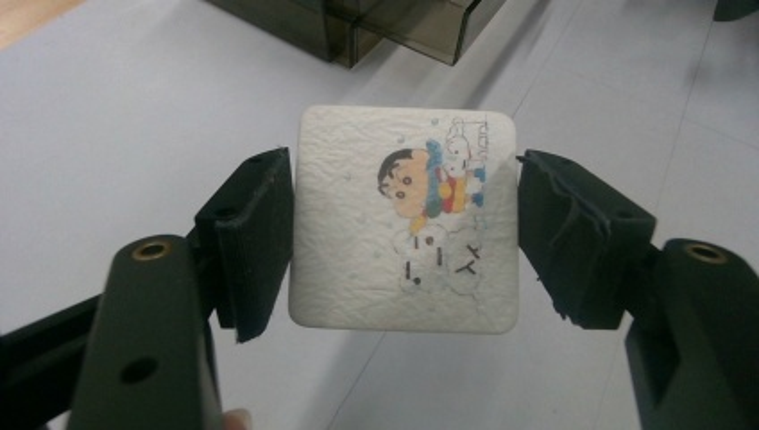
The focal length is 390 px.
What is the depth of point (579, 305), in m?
0.078
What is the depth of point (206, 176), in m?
0.211
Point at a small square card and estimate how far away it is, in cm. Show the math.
Location: (403, 258)
Opposite edges: (296, 215), (516, 223)
Size in the image = √((516 - 296)² + (223 - 215)²) = 220 px
Real size ≈ 5.3 cm
Depth = focal length × real size / size in the image = 390 × 5.3 / 220 = 9.4 cm
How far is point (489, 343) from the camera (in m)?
0.174
